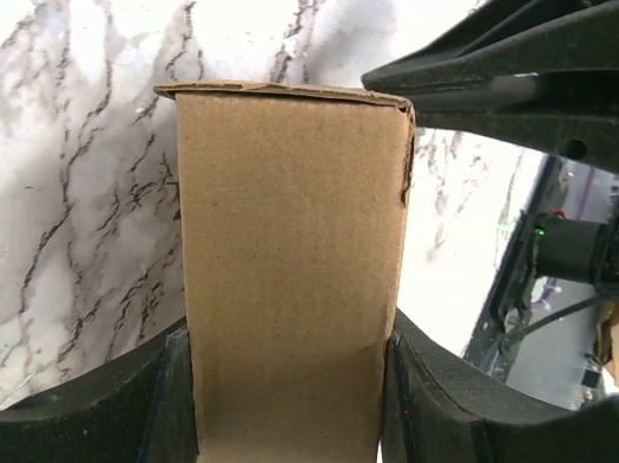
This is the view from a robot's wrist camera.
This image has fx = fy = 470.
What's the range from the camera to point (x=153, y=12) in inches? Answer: 6.5
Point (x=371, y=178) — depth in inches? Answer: 3.9
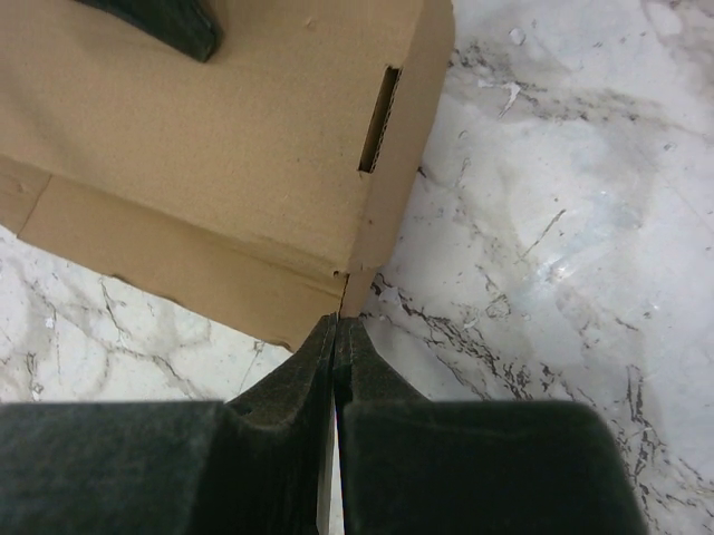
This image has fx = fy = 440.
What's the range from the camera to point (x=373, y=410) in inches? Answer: 1.3
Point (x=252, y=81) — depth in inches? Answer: 5.2
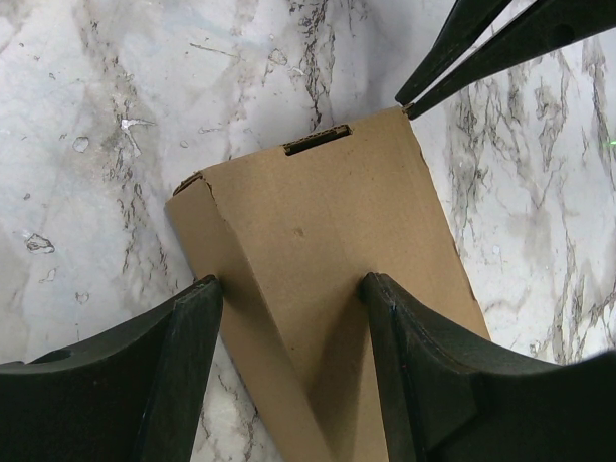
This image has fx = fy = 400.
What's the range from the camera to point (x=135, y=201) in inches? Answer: 6.4
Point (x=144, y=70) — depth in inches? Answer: 6.6
